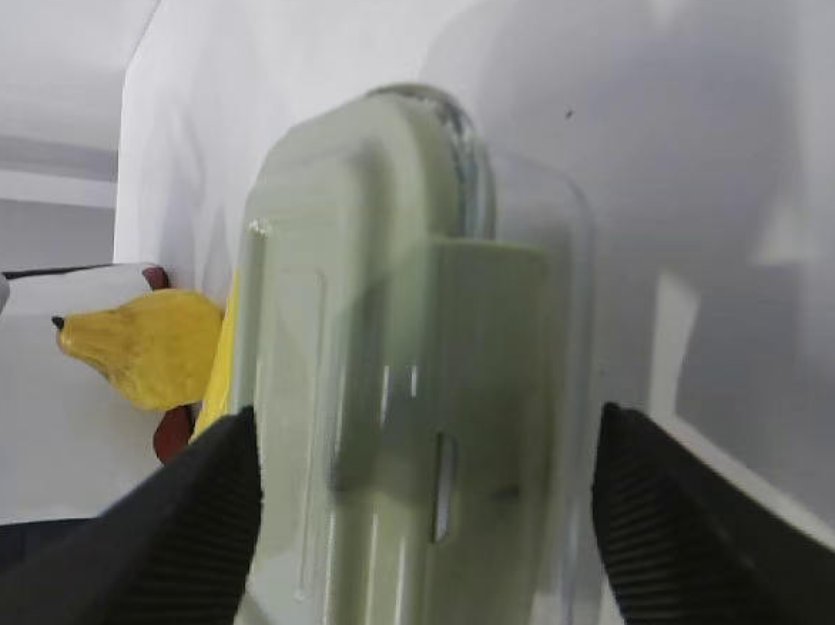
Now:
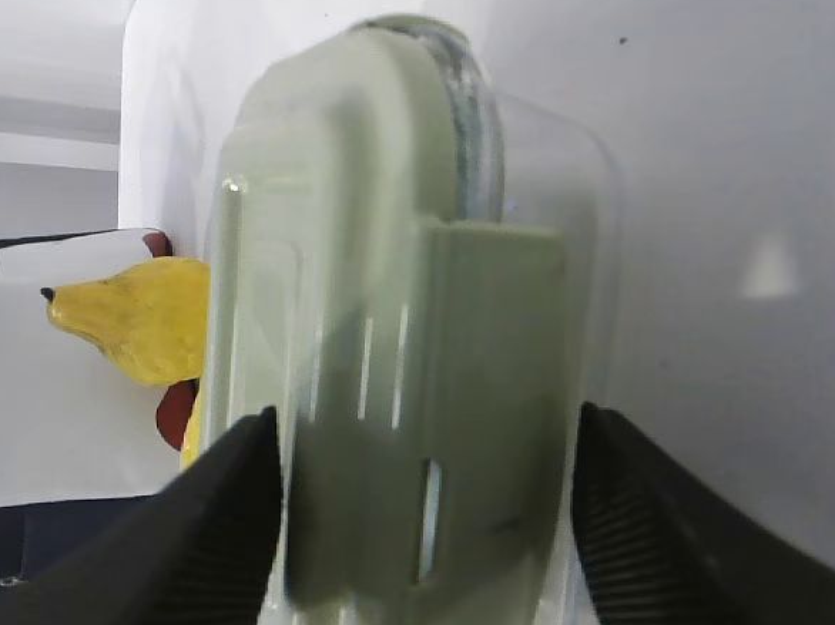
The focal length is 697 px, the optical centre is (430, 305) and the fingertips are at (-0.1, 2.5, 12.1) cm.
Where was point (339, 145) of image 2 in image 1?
[359, 188]
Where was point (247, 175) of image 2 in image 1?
[271, 219]
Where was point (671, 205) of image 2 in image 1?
[629, 238]
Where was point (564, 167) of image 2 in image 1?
[544, 206]
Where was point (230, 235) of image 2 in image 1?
[255, 270]
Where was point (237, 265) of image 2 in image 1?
[262, 294]
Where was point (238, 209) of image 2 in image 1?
[263, 249]
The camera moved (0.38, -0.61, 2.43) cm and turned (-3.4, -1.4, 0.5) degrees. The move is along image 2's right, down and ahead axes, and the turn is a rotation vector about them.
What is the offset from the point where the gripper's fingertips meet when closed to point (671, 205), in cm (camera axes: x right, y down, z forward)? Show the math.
Match in image 1: (629, 238)
Lens distortion: small
Corrected for the turn = (629, 238) rotated by (3.4, 1.4, -0.5) degrees = (648, 193)
Parallax in x = 648 - 671 = -23 px
Pixels from centre = 648 - 430 = 218 px
Depth = (focal length * move right - pixels from centre * move ahead) / parallax = (697 * 0.38 - 218 * 2.43) / (-23) = (264.86 - 529.74) / (-23) = -264.88 / (-23) = 11.5 cm
Right of the camera = (x - centre x) * depth / focal length = (671 - 430) * 11.5 / 697 = 4.0 cm
Down from the camera = (y - centre y) * depth / focal length = (205 - 305) * 11.5 / 697 = -1.6 cm
From the fingertips = (right, down, depth) - fingertips = (4.0, -1.6, 11.5) - (-0.1, 2.5, 12.1) = (4.1, -4.1, -0.6) cm
Would closing now pinch that exact spot? no
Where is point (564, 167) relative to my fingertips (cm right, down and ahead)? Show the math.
Match in image 1: (544, 206)
Lens distortion: small
Corrected for the turn = (544, 206) rotated by (3.4, 1.4, -0.5) degrees = (562, 162)
Parallax in y = 162 - 167 = -5 px, too small to triangulate
Depth by eye: about 14.8 cm
Right of the camera = (x - centre x) * depth / focal length = (564 - 430) * 14.8 / 697 = 2.8 cm
Down from the camera = (y - centre y) * depth / focal length = (167 - 305) * 14.8 / 697 = -2.9 cm
From the fingertips = (right, down, depth) - fingertips = (2.8, -2.9, 14.8) - (-0.1, 2.5, 12.1) = (2.9, -5.4, 2.7) cm
Would closing now pinch that exact spot? no
